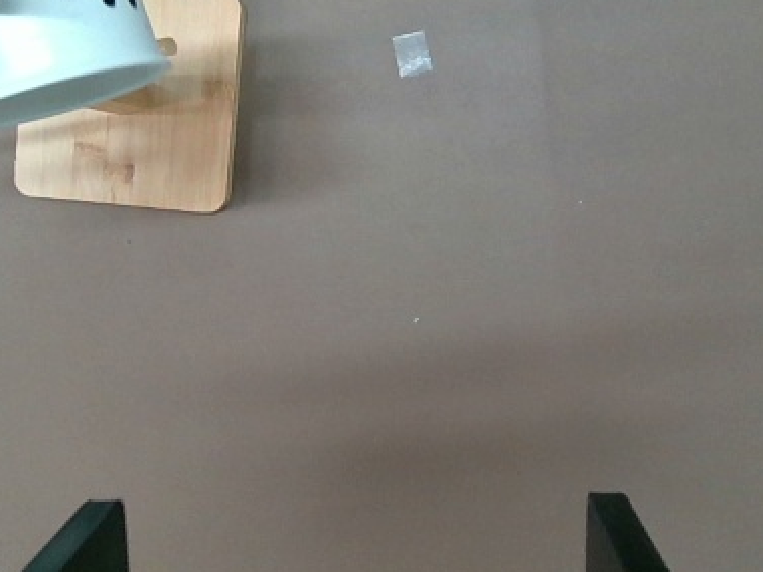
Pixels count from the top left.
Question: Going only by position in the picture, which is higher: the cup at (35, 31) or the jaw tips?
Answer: In the picture, the cup at (35, 31) appears higher than the jaw tips.

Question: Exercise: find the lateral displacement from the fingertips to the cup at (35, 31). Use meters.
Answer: Lining my fingers up with the cup at (35, 31) takes a sideways move of 0.123 m to the left.

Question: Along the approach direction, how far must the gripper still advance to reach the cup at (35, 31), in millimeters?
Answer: The gripper's remaining advance to be level with the cup at (35, 31) is 120 mm.

